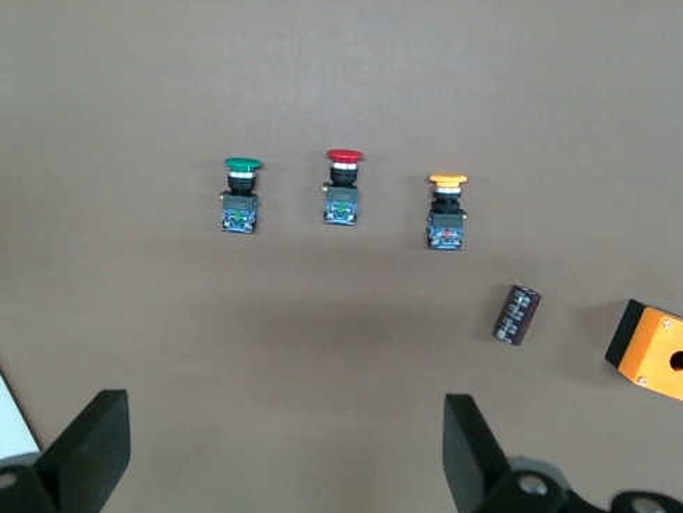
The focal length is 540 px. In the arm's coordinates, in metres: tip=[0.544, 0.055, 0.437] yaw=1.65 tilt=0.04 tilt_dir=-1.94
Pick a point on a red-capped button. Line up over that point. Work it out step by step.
Red-capped button: at (349, 156)
Spot straight below the gripper: (327, 225)
Gap right in the image ≈ 0.024 m
Gap up in the image ≈ 0.076 m
Image right, in the arm's axes = (cos(yaw), sin(yaw)) = (cos(1.65), sin(1.65)) = (-0.079, 0.997)
Image up, in the arm's axes = (-sin(yaw), cos(yaw)) = (-0.997, -0.079)
Move = gap right * image right + gap up * image up = 0.024 * (-0.079, 0.997) + 0.076 * (-0.997, -0.079) = (-0.078, 0.018) m
New position = tip + move = (0.544, 0.055) + (-0.078, 0.018) = (0.466, 0.073) m
Distance to move = sqrt((-0.078)^2 + 0.018^2) = 0.080 m
Lined up before moving (within 0.02 m)? 0.080 >= 0.02, so no
